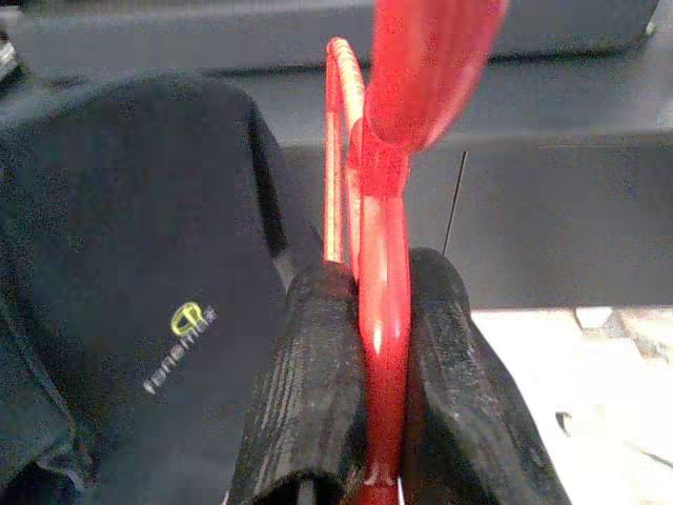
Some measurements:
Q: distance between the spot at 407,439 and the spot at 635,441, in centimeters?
Around 93.5cm, point to point.
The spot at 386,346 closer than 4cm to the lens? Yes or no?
no
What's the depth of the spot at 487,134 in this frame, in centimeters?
It's about 45.3cm away.
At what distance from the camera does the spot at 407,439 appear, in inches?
The spot at 407,439 sits about 2.5in away.
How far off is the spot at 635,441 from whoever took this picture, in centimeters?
77.3cm or so.
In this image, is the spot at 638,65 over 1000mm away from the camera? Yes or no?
no
